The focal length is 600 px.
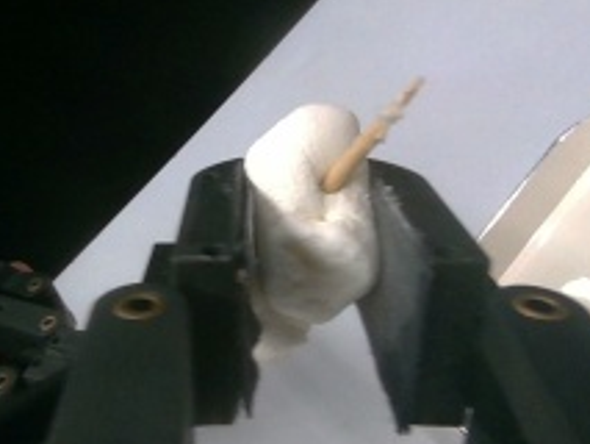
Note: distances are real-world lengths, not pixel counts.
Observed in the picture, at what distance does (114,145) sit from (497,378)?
1081mm

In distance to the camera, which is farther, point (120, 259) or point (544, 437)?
point (120, 259)

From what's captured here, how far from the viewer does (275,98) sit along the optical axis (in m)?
0.48

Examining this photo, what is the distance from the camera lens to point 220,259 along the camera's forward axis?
0.07 metres

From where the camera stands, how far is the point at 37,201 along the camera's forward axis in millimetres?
1043

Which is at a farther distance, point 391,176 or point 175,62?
point 175,62

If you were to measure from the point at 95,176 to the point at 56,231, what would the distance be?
12.4cm

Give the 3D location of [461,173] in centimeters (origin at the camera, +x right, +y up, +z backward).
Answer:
(8.4, 2.5, -31.4)

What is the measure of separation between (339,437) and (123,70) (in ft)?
3.03

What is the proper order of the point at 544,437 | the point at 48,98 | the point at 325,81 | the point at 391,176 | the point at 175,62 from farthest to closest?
the point at 175,62 → the point at 48,98 → the point at 325,81 → the point at 391,176 → the point at 544,437

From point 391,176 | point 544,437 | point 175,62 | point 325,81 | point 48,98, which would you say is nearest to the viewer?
point 544,437

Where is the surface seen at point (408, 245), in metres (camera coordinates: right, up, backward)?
(0.015, -0.003, -0.081)

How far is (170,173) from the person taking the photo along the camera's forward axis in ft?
1.67

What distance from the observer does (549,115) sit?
30.3 centimetres

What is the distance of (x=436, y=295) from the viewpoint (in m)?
0.07

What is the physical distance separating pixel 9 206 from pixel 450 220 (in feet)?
3.54

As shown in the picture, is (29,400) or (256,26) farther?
(256,26)

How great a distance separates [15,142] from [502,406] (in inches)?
42.03

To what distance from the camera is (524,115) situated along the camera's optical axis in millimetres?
313

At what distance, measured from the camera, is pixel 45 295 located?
19.3 centimetres

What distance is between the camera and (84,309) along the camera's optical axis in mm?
450

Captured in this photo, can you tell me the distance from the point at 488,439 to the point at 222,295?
3.4 cm

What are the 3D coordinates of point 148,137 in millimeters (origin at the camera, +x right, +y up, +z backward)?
(-275, 158, -1100)
